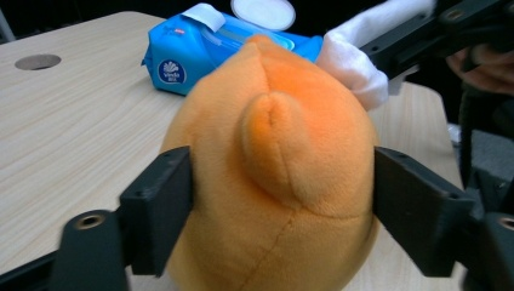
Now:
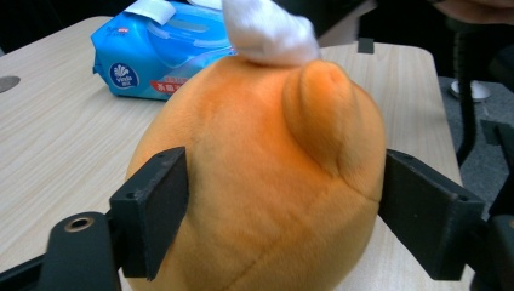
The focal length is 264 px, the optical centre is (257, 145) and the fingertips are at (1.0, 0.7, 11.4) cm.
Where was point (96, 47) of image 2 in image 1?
[151, 42]
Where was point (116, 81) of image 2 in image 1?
[163, 76]
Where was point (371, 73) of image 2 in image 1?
[389, 107]
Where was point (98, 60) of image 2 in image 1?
[150, 54]
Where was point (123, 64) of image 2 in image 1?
[174, 62]
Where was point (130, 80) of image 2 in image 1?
[177, 77]
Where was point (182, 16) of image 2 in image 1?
[230, 27]
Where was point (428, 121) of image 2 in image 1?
[438, 156]
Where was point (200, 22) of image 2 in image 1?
[246, 35]
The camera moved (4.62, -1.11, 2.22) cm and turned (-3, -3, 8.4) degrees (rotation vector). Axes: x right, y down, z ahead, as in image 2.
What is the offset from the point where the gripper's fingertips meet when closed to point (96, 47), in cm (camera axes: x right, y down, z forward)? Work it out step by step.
Match in image 1: (151, 42)
Lens distortion: small
Without the rotation = (151, 42) rotated by (3, 3, -8.4) degrees = (150, 44)
Disparity in x = 150 − 96 = 54 px
Pixels from centre = 150 − 257 = -107 px
Depth = (focal length × move right − pixels from centre × move ahead) ÷ disparity = (264 × 4.62 − (-107) × 2.22) ÷ 54 = (1219.68 − (-237.54)) ÷ 54 = 1457.22 ÷ 54 = 27.0 cm
Right of the camera ≈ -16.6 cm
Down from the camera ≈ -10.1 cm
From the fingertips = (right, down, depth) − fingertips = (-16.6, -10.1, 27.0) − (1.0, 0.7, 11.4) = (-17.6, -10.8, 15.6) cm
If I closed now, would that point be between the fingertips? no
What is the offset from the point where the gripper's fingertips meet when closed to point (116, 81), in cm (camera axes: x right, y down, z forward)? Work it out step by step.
Match in image 1: (163, 76)
Lens distortion: small
Without the rotation = (163, 76) rotated by (3, 3, -8.4) degrees = (167, 76)
Disparity in x = 167 − 116 = 51 px
Pixels from centre = 167 − 257 = -90 px
Depth = (focal length × move right − pixels from centre × move ahead) ÷ disparity = (264 × 4.62 − (-90) × 2.22) ÷ 51 = (1219.68 − (-199.8)) ÷ 51 = 1419.48 ÷ 51 = 27.8 cm
Right of the camera = (x − centre x) × depth ÷ focal length = (116 − 257) × 27.8 ÷ 264 = -14.8 cm
Down from the camera = (y − centre y) × depth ÷ focal length = (81 − 145) × 27.8 ÷ 264 = -6.7 cm
From the fingertips = (right, down, depth) − fingertips = (-14.8, -6.7, 27.8) − (1.0, 0.7, 11.4) = (-15.8, -7.4, 16.4) cm
If I closed now, would that point be between the fingertips? no
